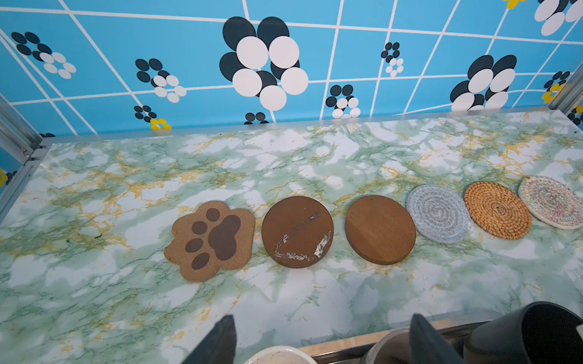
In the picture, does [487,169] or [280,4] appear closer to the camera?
[280,4]

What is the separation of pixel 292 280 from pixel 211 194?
0.644ft

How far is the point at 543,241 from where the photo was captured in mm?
363

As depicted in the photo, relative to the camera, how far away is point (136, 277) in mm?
372

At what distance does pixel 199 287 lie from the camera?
0.359 meters

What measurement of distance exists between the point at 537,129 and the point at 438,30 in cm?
31.9

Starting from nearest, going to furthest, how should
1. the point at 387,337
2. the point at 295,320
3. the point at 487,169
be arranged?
the point at 387,337 < the point at 295,320 < the point at 487,169

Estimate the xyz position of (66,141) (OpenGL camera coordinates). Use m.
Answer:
(-0.425, 0.073, -0.546)

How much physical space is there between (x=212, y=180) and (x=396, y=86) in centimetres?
42.0

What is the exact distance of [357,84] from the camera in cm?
53.1

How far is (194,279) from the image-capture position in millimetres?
361

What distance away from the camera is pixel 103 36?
17.64 inches

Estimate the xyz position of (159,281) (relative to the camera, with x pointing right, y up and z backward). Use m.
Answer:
(-0.173, -0.125, -0.367)

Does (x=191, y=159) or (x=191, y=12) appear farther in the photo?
(x=191, y=159)

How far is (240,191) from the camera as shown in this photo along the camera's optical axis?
44.9cm

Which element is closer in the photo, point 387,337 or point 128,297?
point 387,337

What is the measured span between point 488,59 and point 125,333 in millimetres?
765

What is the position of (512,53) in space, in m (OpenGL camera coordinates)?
(0.475, 0.258, -0.496)

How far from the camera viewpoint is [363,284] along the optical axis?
34.5cm

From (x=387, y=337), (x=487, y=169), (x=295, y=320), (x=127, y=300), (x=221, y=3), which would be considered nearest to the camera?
(x=387, y=337)

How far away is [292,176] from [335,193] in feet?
0.279

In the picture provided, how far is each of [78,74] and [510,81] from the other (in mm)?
878

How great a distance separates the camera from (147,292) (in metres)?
0.359
